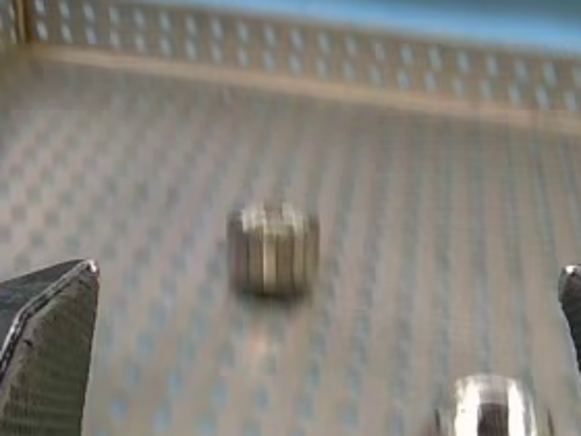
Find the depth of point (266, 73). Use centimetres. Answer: 44.1 cm or so.
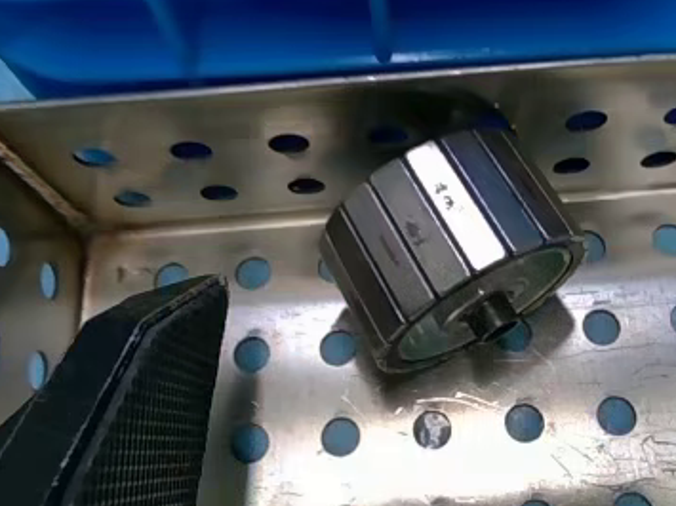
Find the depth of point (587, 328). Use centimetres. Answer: 11.6 cm or so.
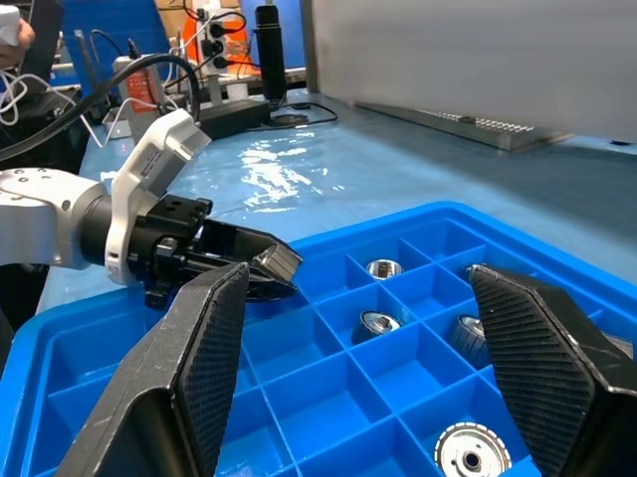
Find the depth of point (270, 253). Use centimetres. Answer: 25.3 cm or so.
